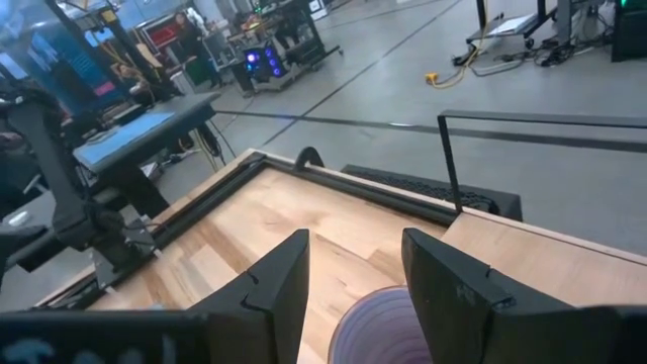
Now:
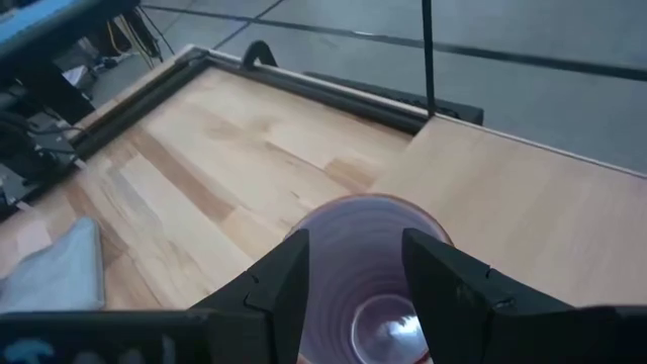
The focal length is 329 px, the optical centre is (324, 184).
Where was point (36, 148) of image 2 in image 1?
[126, 240]
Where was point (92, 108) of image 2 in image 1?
[167, 204]
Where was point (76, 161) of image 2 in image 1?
[155, 251]
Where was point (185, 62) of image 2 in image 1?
[246, 164]
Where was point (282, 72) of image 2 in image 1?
[329, 172]
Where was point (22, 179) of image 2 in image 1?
[112, 267]
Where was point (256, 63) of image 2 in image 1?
[306, 165]
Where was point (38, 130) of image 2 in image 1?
[129, 226]
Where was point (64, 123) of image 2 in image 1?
[146, 218]
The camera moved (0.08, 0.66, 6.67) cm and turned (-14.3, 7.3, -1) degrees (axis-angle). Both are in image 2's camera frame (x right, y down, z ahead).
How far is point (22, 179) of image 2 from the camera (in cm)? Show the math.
In image 1: (112, 267)
Lens distortion: small
With the camera's turn undone = (112, 267) rotated by (14.3, -7.3, 1) degrees = (54, 183)
Shift in x = 54 - 22 = 32 px
Pixels from centre = 54 - 324 = -270 px
Depth = (focal length * move right - pixels from centre * move ahead) / shift = (329 * 0.08 - (-270) * 6.67) / 32 = (26.32 - (-1800.9)) / 32 = 1827.22 / 32 = 57.1 cm
